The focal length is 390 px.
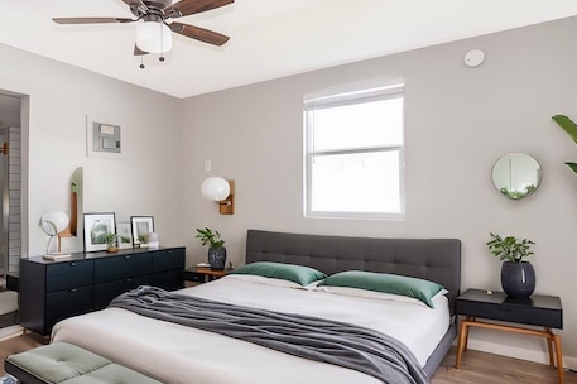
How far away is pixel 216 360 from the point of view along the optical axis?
1782 millimetres

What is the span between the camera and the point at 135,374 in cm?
173

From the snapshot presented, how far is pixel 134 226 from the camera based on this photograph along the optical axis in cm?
441

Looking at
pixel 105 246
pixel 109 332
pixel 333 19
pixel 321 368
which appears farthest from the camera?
pixel 105 246

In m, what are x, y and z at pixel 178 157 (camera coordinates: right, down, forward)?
(-1.52, -0.47, 5.21)

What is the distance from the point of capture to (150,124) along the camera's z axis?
4.81m

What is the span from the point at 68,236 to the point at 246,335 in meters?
2.74

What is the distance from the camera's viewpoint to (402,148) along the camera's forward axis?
150 inches

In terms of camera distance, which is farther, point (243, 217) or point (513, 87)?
point (243, 217)

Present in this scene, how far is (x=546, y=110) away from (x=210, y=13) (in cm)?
269

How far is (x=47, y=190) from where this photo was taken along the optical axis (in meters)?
3.65

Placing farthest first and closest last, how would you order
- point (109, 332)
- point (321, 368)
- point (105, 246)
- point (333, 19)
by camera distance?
point (105, 246) → point (333, 19) → point (109, 332) → point (321, 368)

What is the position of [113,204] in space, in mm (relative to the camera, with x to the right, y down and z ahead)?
(-2033, 142, 4288)

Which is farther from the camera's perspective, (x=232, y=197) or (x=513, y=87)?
(x=232, y=197)

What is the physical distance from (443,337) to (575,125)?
173 cm

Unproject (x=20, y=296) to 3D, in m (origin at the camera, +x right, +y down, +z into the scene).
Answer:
(-2.56, 0.99, 3.41)

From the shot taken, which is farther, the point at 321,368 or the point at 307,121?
the point at 307,121

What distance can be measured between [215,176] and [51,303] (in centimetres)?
236

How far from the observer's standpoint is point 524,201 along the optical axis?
10.8 ft

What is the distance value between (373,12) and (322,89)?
125cm

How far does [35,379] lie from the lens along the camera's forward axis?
1703mm

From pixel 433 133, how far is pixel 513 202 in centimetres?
88

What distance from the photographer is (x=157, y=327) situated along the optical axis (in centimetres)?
222
